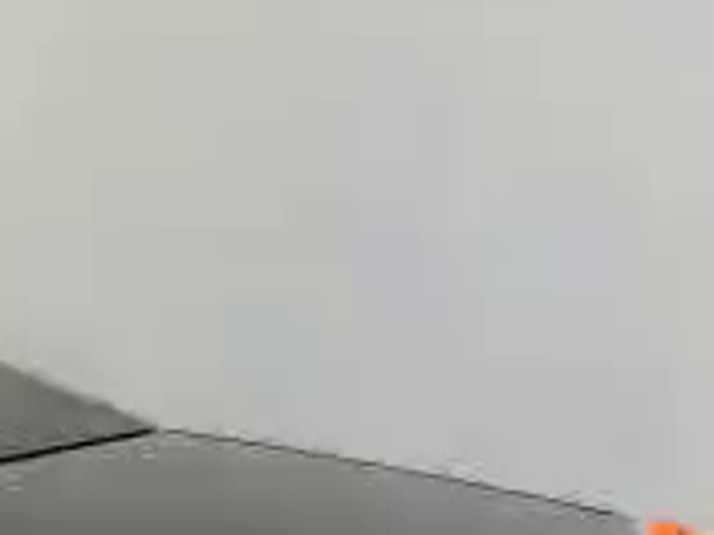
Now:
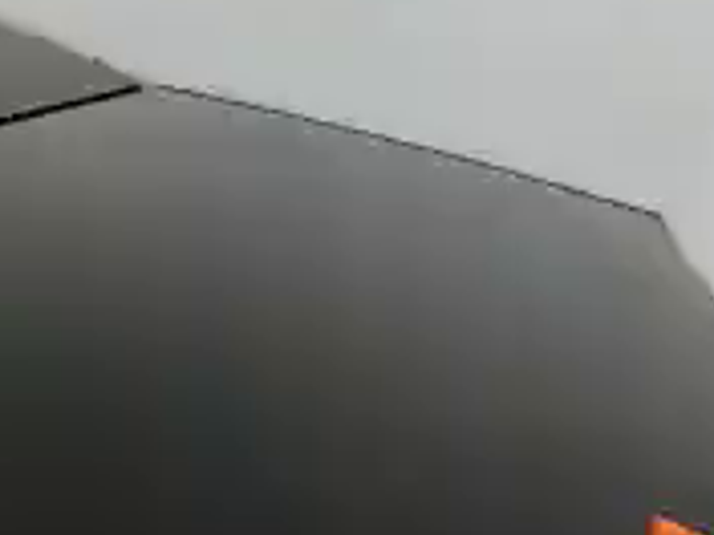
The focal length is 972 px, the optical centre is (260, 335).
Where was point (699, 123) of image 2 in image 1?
[641, 457]
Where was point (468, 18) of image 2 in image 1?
[432, 371]
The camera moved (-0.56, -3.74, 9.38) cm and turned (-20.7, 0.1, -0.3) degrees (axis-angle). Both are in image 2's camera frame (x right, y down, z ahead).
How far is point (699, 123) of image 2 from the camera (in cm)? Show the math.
Match in image 1: (641, 457)
Lens distortion: small
Without the rotation = (641, 457) rotated by (20.7, -0.1, 0.3) degrees = (647, 103)
Disparity in x = 647 - 699 = -52 px
Pixels from centre = 647 - 260 = 387 px
Depth = (focal length × move right - pixels from centre × move ahead) / disparity = (972 × (-0.56) - 387 × 9.38) / (-52) = (-544.32 - 3630.06) / (-52) = -4174.38 / (-52) = 80.3 cm
